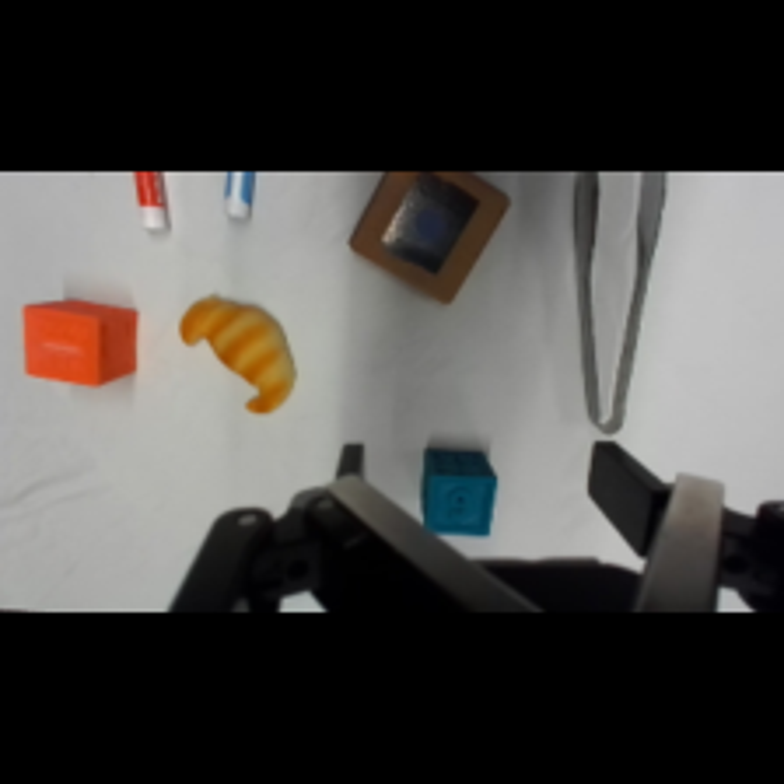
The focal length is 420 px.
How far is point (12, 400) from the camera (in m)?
0.380
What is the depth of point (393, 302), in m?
0.361
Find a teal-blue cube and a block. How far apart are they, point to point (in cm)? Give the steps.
Teal-blue cube: pixel (460, 488), depth ≈ 35.1 cm
Block: pixel (71, 341), depth ≈ 31.7 cm
Gap across the image ≈ 31.9 cm
Depth gap = 35.1 − 31.7 = 3.4 cm
Straight-line distance = √(gap across the image² + depth gap²) = √(31.9² + 3.4²) = 32.1 cm
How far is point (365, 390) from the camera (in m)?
0.381
